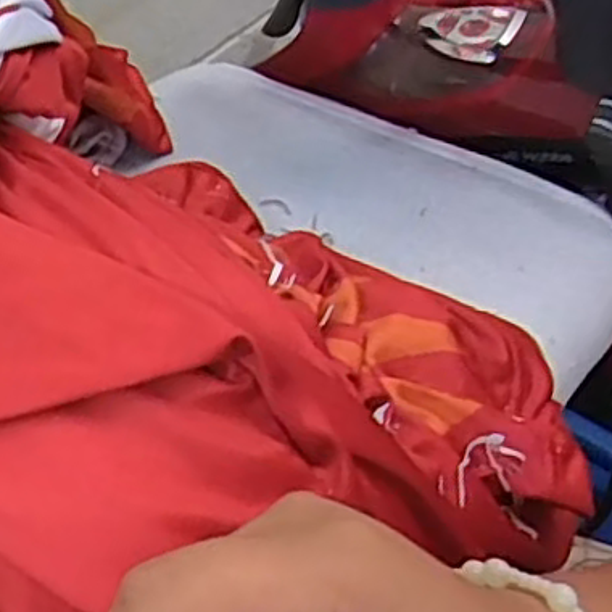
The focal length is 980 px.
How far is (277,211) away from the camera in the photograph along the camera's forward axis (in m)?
0.519

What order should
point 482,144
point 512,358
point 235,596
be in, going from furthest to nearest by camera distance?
point 482,144
point 512,358
point 235,596

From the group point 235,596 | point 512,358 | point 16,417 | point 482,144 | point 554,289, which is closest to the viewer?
point 235,596

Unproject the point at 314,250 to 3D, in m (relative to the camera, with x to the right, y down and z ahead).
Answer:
(0.004, -0.025, 0.447)

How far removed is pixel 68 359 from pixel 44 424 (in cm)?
2.1

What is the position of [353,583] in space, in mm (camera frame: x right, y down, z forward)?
(9, 56, 198)

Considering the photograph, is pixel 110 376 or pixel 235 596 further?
pixel 110 376

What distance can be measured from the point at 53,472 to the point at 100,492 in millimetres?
14

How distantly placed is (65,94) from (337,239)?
155 millimetres

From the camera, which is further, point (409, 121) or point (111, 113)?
point (409, 121)

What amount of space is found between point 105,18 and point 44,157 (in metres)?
0.531

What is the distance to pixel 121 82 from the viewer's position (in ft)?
1.747

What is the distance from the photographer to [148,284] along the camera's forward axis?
0.312 m

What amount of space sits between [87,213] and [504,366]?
0.198m

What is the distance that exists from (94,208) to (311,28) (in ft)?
1.033

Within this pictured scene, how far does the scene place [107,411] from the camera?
0.283 m

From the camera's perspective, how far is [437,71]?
1.934ft

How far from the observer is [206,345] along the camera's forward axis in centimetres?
29.1

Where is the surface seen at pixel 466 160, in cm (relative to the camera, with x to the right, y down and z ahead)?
(8.8, -8.0, 54.4)

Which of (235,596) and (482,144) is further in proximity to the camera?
(482,144)

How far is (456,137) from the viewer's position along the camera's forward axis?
22.57 inches

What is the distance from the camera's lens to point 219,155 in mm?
566

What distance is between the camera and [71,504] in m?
0.271
